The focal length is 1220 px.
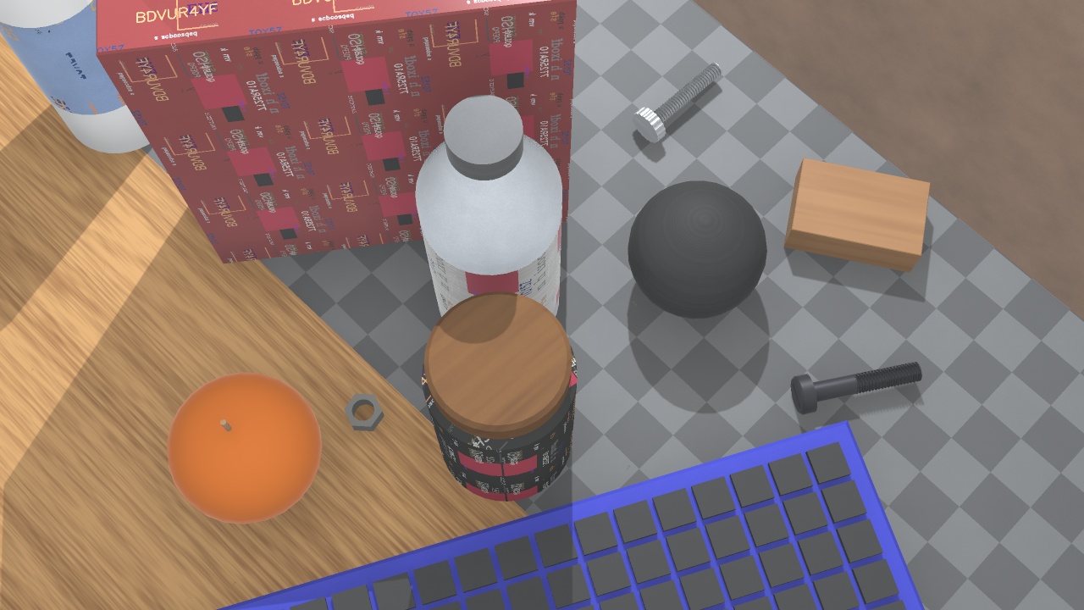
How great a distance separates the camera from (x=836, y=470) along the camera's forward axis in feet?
1.86

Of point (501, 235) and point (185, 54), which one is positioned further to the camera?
point (501, 235)

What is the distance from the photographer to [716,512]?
561mm

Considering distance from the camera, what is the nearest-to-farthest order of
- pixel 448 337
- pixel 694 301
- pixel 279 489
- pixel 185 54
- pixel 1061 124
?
pixel 185 54 < pixel 448 337 < pixel 279 489 < pixel 694 301 < pixel 1061 124

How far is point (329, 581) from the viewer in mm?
553

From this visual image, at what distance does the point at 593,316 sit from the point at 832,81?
476 mm

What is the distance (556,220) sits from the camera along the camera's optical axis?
1.665 feet

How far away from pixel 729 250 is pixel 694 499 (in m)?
0.12

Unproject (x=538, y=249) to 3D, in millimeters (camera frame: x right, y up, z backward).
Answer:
(-2, 23, -508)

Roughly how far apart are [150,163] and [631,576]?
330mm

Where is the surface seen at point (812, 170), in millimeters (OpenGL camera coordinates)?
(137, 68, -620)

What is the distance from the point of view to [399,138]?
531mm

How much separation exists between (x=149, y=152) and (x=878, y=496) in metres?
0.41

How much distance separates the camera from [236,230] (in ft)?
1.94

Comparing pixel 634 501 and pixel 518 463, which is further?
pixel 634 501

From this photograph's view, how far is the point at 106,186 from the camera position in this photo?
2.102 ft

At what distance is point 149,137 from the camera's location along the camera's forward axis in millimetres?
503
